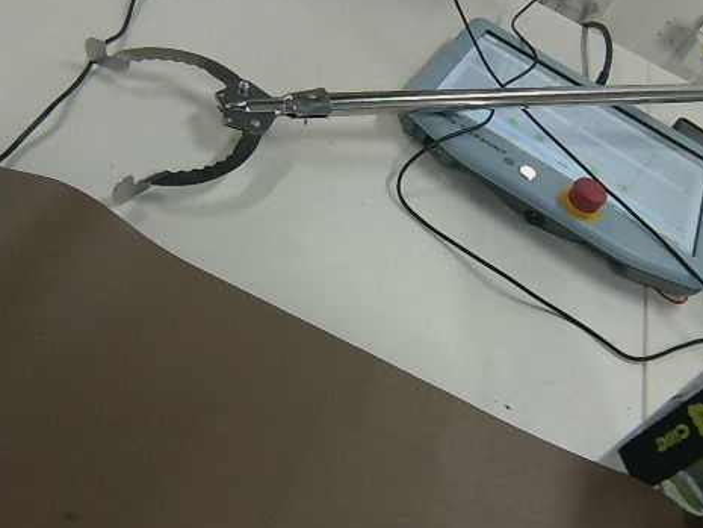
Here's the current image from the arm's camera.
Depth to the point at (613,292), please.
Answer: 57.1 cm.
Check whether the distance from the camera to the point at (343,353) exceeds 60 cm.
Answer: No.
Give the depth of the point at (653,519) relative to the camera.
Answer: 31.3 cm.
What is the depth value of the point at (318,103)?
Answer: 53.3 cm.
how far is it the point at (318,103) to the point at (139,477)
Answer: 34.4 cm.
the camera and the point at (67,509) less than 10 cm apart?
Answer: No.
